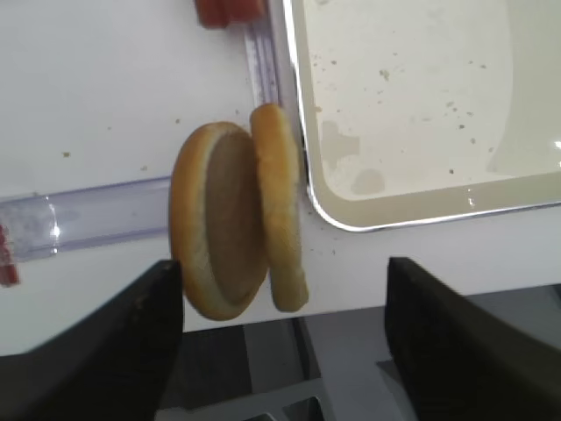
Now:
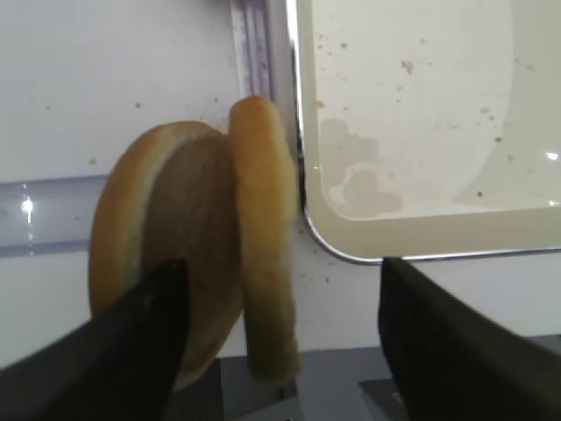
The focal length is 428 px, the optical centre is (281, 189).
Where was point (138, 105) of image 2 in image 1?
[177, 121]
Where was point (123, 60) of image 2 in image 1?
[163, 86]
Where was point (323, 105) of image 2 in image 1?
[320, 110]
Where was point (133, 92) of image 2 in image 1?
[172, 110]
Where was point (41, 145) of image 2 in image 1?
[104, 156]
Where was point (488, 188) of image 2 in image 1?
[458, 166]
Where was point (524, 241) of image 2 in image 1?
[489, 206]
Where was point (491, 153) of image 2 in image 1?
[457, 138]
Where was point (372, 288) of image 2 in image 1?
[372, 256]
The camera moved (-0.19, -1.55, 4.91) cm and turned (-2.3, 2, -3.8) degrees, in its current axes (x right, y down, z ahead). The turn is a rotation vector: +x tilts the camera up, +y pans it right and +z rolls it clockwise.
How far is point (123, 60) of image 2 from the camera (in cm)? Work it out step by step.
In image 1: (163, 86)
Lens distortion: small
With the camera's turn undone = (163, 86) rotated by (2.3, -2, 3.8) degrees = (153, 58)
Parallax in x = 153 − 123 = 30 px
Pixels from centre = 153 − 281 = -128 px
Depth = (focal length × move right − pixels from centre × move ahead) / parallax = (428 × (-0.19) − (-128) × 4.91) / 30 = (-81.32 − (-628.48)) / 30 = 547.16 / 30 = 18.2 cm
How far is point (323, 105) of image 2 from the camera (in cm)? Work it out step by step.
In image 1: (320, 110)
Lens distortion: small
With the camera's turn undone = (320, 110) rotated by (2.3, -2, 3.8) degrees = (311, 95)
Parallax in x = 311 − 323 = -12 px
Pixels from centre = 311 − 281 = 30 px
Depth = (focal length × move right − pixels from centre × move ahead) / parallax = (428 × (-0.19) − 30 × 4.91) / (-12) = (-81.32 − 147.3) / (-12) = -228.62 / (-12) = 19.1 cm
